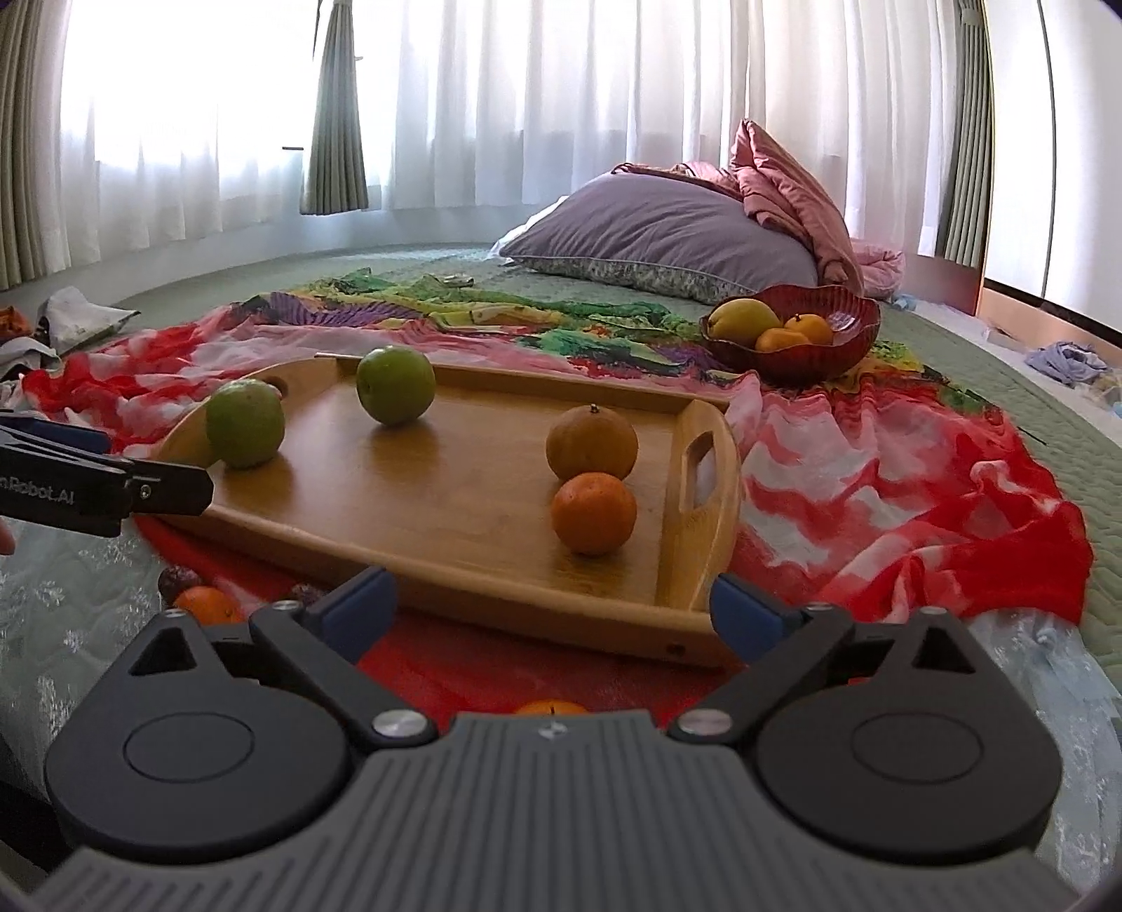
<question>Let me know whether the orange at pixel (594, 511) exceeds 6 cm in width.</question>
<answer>no</answer>
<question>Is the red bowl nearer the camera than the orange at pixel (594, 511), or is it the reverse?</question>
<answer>the orange</answer>
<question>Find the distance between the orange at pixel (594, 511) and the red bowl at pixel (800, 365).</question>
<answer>36 cm</answer>
